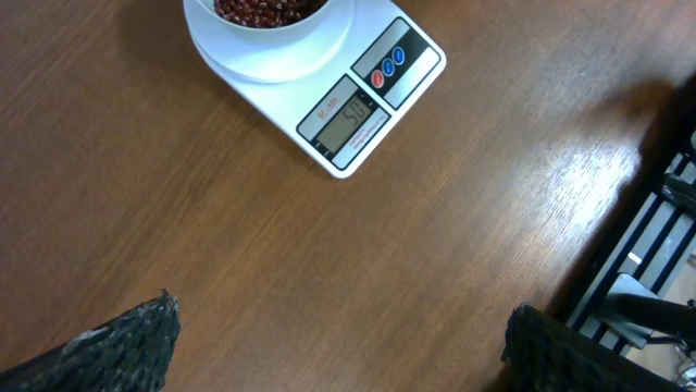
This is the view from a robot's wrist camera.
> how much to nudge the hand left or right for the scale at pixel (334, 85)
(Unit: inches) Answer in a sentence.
The lateral shift required before the jaws line up with the scale at pixel (334, 85) is 0.5 in to the left.
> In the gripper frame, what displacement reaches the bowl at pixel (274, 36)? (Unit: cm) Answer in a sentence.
You'd move 5.5 cm to the left, 6.4 cm up and 21.6 cm forward.
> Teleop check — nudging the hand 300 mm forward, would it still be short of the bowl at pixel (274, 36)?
no
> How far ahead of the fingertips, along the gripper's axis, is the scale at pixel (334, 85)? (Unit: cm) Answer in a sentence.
The forward distance from the fingertips along the gripper's pointing direction to the scale at pixel (334, 85) is 24.8 cm.
